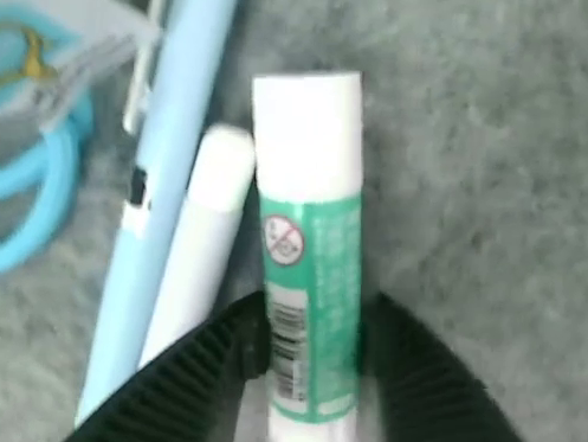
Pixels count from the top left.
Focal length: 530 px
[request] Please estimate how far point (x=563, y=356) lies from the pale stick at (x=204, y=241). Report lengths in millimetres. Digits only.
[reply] 85
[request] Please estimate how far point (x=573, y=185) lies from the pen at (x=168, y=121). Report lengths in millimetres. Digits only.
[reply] 83
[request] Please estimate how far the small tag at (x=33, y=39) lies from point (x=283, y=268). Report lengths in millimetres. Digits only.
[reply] 55
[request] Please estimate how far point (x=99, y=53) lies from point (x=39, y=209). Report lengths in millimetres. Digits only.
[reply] 39
